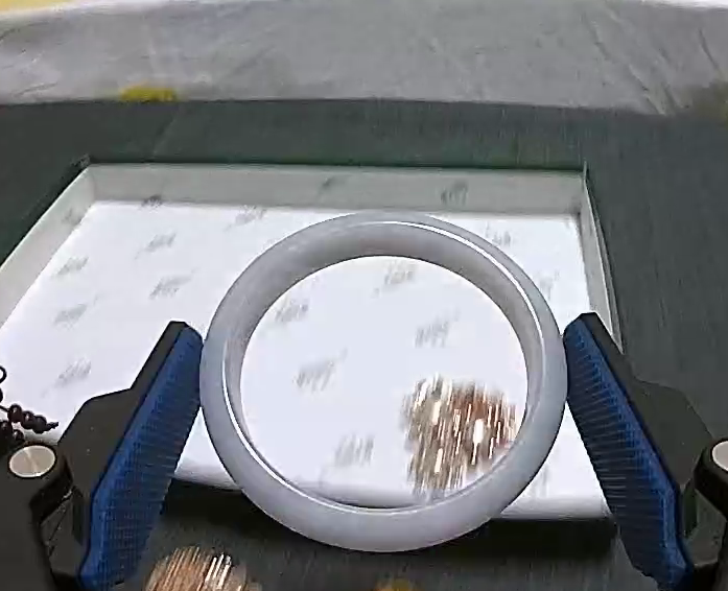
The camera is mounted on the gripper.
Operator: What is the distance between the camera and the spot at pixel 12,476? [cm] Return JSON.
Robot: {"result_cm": 7.5}
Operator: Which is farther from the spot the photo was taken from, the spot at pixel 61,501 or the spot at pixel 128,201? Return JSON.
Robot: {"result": "spot at pixel 128,201"}
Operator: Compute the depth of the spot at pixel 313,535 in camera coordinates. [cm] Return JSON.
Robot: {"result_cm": 10.5}
